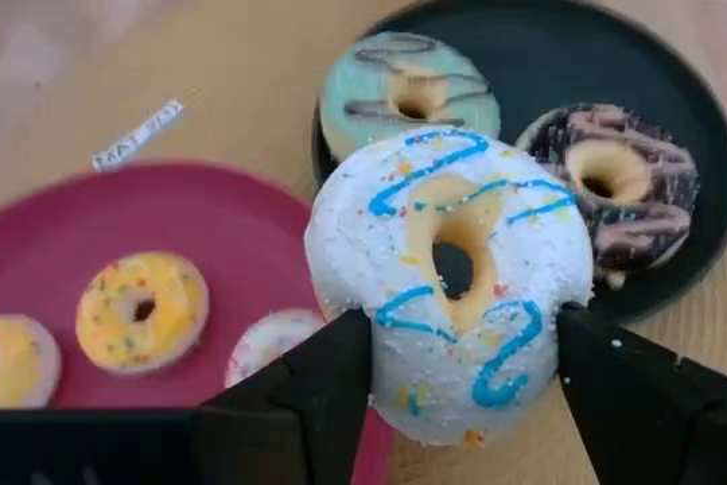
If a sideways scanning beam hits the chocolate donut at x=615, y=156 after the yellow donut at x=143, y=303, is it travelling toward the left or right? right
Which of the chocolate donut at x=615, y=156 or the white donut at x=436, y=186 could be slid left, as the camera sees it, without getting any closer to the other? the white donut
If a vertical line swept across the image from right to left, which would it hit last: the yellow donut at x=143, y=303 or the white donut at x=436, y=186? the yellow donut
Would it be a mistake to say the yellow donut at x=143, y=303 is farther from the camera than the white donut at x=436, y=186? no
